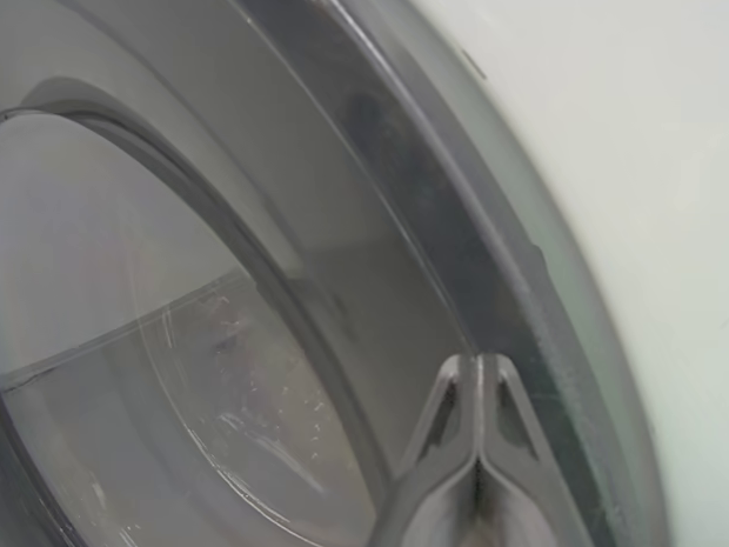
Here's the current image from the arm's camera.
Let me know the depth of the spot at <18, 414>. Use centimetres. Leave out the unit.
35.3
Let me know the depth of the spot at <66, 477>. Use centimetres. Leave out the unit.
35.2
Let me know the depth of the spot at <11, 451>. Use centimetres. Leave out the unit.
35.4
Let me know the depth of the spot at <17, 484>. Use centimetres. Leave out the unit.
35.3
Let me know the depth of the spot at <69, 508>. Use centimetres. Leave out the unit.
34.9
